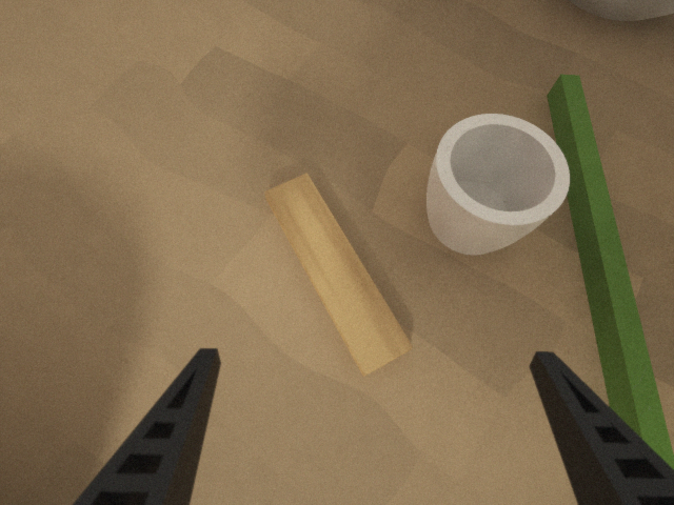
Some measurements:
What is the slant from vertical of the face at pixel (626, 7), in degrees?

38

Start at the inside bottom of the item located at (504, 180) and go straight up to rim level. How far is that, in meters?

0.03

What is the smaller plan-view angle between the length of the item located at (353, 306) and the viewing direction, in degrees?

31

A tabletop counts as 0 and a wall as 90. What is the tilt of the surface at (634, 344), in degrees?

0

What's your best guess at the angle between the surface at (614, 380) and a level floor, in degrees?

90

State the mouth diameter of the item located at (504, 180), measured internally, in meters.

0.04

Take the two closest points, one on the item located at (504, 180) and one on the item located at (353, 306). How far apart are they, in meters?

0.03

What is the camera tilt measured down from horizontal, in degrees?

67

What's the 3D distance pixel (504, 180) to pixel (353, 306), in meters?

0.08

